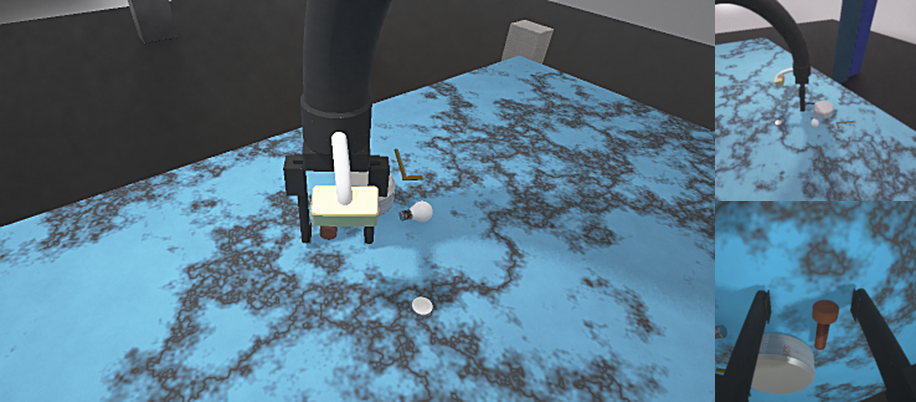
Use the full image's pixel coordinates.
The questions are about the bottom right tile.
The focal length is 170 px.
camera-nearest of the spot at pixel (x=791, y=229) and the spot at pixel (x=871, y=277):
the spot at pixel (x=791, y=229)
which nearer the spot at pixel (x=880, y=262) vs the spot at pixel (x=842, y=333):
the spot at pixel (x=880, y=262)
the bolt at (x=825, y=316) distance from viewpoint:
14 cm
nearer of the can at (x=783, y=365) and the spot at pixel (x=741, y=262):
the spot at pixel (x=741, y=262)
